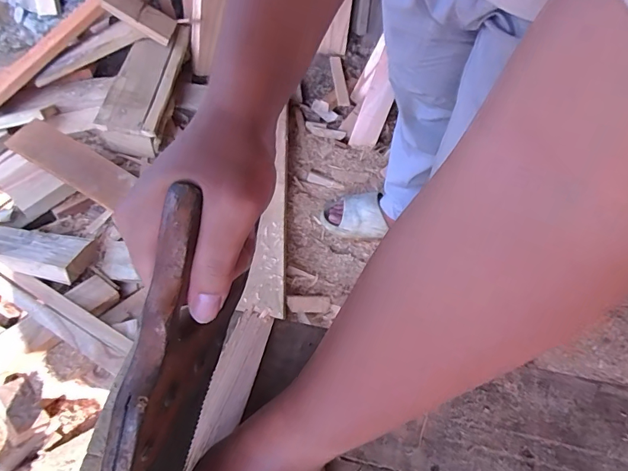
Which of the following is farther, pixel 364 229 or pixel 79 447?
pixel 364 229

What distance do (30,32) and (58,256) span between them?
108.1cm

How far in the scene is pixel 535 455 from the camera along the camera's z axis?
335 millimetres

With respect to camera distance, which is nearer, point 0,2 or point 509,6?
point 509,6

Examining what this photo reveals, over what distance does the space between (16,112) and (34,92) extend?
86mm

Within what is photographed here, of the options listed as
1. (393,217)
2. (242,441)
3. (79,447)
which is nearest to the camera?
(242,441)

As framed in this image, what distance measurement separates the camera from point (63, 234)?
3.464ft

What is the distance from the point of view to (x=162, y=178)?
218 millimetres

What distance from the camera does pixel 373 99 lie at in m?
1.234

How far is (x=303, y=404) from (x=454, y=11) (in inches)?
18.05

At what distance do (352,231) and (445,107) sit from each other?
0.463m

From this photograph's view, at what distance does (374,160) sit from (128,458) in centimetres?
113.8

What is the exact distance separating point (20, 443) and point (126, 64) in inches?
41.33

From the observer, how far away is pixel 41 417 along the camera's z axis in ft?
2.547

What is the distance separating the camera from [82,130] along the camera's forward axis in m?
1.318

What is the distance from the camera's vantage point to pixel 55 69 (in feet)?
4.284

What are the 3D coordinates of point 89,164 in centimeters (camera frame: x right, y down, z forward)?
(-65.7, -20.8, 121.0)

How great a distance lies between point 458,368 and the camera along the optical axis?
19.9 cm

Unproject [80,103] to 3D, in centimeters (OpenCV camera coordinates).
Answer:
(-76.5, -43.1, 135.2)

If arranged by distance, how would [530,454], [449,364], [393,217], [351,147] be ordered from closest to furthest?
[449,364] → [530,454] → [393,217] → [351,147]

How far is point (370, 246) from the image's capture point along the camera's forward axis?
1.151 m

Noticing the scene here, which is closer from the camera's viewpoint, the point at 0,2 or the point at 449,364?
the point at 449,364

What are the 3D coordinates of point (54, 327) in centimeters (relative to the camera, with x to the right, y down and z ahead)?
(-54.1, 19.3, 86.3)
